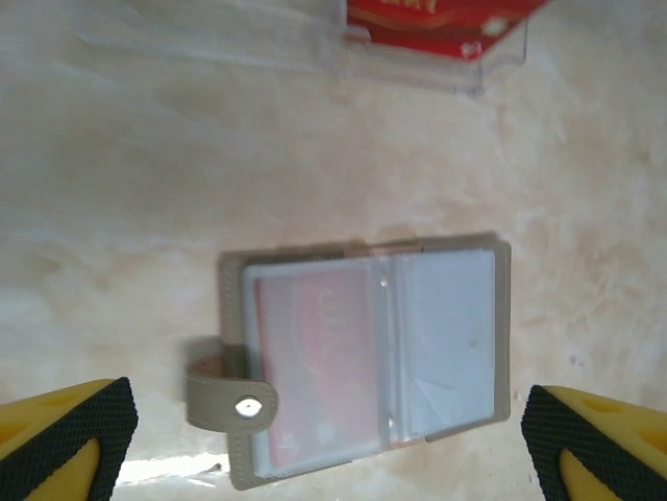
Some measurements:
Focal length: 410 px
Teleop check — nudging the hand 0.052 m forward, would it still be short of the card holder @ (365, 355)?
Yes.

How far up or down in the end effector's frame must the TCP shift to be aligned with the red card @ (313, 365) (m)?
0.06 m down.

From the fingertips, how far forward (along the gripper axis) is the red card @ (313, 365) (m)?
About 0.08 m.

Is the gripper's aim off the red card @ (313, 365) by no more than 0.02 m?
No.

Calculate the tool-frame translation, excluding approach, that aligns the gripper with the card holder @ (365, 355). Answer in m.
0.02 m to the right, then 0.06 m down.

